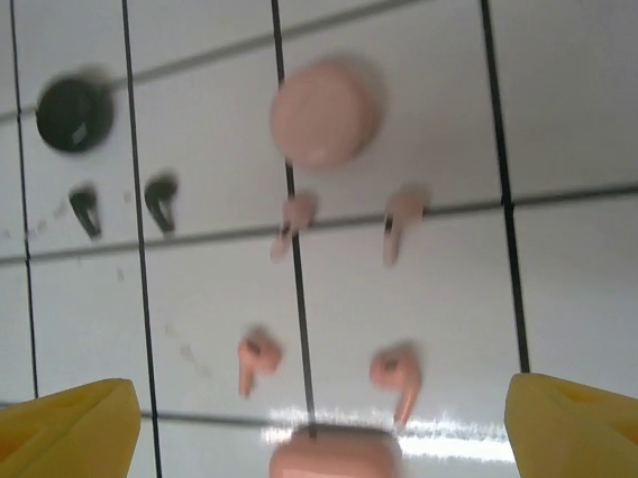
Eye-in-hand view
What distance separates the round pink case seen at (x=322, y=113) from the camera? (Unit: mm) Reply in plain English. Looking through the camera, the round pink case seen at (x=322, y=113) is about 198 mm away.
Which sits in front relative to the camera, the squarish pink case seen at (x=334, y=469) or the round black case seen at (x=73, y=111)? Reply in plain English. Checking the squarish pink case seen at (x=334, y=469) against the round black case seen at (x=73, y=111), the one with less depth is the squarish pink case.
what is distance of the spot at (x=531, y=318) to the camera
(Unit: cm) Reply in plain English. The z-distance from the camera to the spot at (x=531, y=318) is 18.6 cm.
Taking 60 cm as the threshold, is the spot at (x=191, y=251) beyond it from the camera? No
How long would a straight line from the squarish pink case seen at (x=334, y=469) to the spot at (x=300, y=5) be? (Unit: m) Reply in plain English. The distance from the squarish pink case seen at (x=334, y=469) to the spot at (x=300, y=5) is 0.227 m.
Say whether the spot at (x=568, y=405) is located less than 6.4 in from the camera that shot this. Yes
